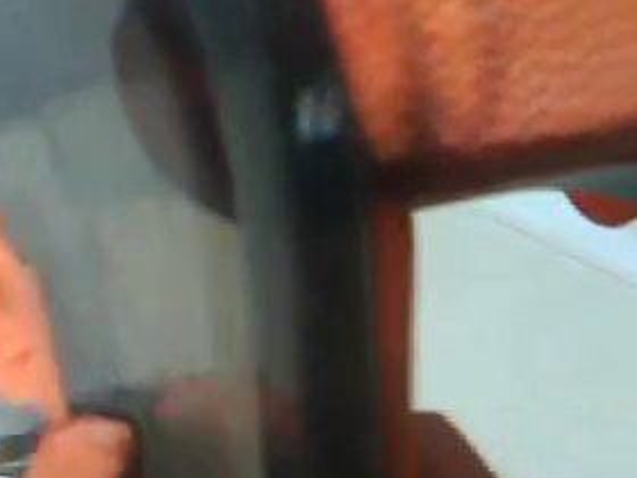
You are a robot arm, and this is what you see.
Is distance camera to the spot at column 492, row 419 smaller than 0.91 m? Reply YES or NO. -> YES
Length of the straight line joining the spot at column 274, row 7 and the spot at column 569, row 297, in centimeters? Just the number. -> 90.8
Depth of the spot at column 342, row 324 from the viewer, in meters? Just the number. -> 0.082
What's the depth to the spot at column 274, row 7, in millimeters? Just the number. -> 77
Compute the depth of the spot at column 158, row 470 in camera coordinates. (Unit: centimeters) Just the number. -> 11.6
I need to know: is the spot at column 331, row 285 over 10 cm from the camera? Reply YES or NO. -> NO
